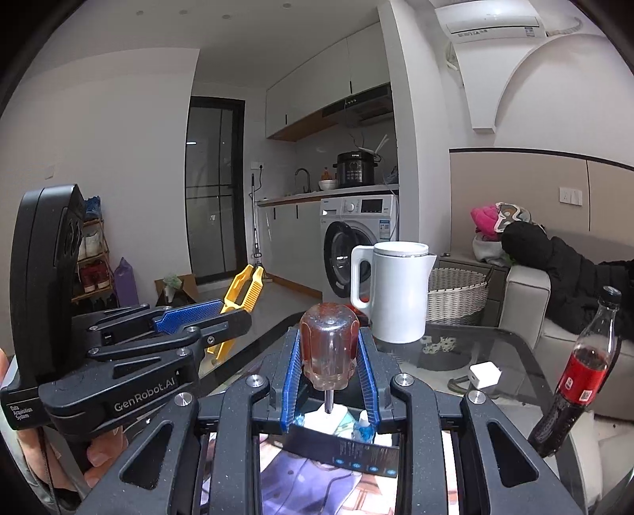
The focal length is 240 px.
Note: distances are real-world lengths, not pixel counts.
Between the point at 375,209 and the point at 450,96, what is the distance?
3.829 ft

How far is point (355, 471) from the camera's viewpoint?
0.742 ft

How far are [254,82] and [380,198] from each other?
2.361 m

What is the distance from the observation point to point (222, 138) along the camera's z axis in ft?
7.180

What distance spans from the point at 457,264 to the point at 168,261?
76.64 inches

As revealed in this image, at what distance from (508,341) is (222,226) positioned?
8.567 ft

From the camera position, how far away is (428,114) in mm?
1161

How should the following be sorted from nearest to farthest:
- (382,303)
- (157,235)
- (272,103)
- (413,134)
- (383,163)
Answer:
(382,303) → (413,134) → (157,235) → (383,163) → (272,103)

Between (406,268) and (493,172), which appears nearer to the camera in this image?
(406,268)

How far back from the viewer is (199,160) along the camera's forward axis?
2.090m

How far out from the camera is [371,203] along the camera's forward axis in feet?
4.471

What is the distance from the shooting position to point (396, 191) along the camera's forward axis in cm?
129.7

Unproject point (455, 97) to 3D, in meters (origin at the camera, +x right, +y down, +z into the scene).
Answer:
(0.946, -1.314, 1.261)

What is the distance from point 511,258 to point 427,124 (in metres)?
0.899

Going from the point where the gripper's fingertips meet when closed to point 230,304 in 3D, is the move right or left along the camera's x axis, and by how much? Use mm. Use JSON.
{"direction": "left", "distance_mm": 74}

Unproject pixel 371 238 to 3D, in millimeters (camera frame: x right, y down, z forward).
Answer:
(252, -210, 1401)

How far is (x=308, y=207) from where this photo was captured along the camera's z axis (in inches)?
76.32

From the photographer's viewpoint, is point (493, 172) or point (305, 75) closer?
point (493, 172)

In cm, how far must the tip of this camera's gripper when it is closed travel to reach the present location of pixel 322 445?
18.8

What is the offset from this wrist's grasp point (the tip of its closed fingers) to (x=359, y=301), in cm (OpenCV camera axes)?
(8.0, 3.4, 50.2)

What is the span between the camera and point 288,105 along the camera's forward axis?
6.816 feet

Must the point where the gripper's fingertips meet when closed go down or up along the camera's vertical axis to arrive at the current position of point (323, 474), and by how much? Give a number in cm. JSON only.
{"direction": "down", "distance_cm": 21.1}

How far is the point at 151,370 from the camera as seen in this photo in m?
0.072

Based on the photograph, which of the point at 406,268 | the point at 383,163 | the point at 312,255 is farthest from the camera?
the point at 312,255

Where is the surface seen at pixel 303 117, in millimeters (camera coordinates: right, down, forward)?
(-235, -1488, 1956)

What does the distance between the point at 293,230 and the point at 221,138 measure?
1389 millimetres

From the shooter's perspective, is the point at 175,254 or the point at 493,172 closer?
the point at 493,172
